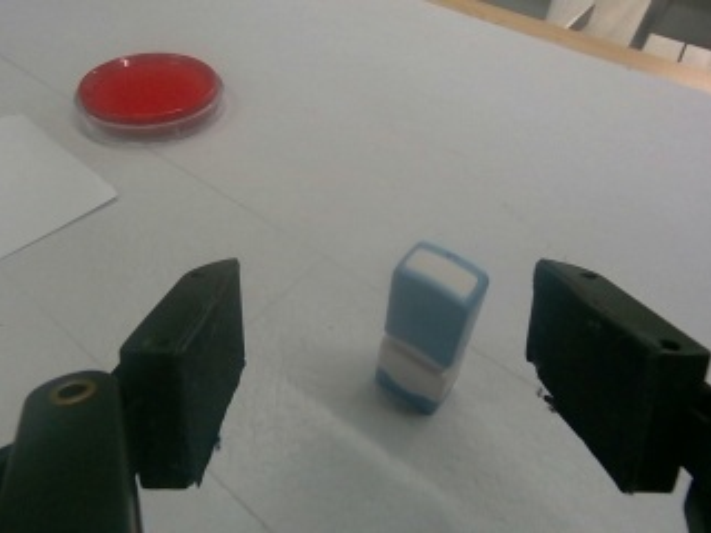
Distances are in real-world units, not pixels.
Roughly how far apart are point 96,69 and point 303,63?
0.13 meters

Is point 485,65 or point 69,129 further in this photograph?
point 485,65

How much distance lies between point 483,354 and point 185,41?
0.30 metres

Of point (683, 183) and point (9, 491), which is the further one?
point (683, 183)

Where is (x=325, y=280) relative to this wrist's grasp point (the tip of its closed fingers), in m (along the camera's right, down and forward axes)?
(-0.019, 0.000, 0.088)

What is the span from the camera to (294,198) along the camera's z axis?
0.23 meters

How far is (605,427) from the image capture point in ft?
0.26

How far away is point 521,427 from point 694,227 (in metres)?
0.16

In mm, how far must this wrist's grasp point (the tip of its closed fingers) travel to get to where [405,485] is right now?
71

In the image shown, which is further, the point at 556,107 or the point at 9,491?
the point at 556,107

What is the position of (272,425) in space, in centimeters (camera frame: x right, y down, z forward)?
(-2.7, 5.2, 15.8)

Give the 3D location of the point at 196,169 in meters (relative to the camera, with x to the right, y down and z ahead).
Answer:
(-0.081, -0.049, 0.243)

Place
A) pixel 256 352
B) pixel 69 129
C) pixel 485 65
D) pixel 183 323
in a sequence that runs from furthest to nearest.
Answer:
pixel 485 65
pixel 69 129
pixel 256 352
pixel 183 323

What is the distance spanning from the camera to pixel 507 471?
0.505 feet

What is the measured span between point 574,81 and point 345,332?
10.78 inches

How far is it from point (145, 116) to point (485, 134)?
0.19m

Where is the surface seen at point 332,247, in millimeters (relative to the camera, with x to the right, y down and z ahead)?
(-10, -8, 214)

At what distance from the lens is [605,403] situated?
7.9 cm

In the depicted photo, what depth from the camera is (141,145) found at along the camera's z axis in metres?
0.25

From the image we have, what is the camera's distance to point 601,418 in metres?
0.08

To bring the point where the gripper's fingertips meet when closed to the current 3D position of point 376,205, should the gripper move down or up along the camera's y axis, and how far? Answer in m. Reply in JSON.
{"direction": "up", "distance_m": 0.036}

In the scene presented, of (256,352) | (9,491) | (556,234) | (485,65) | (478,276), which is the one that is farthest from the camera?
(485,65)

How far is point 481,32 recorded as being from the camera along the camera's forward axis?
1.278 feet

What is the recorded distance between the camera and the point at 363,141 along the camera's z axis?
0.27 meters

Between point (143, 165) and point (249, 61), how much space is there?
12.7 centimetres

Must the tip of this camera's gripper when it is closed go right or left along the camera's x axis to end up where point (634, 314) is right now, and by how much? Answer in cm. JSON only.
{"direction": "right", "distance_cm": 3.8}

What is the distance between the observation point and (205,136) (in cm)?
26.3
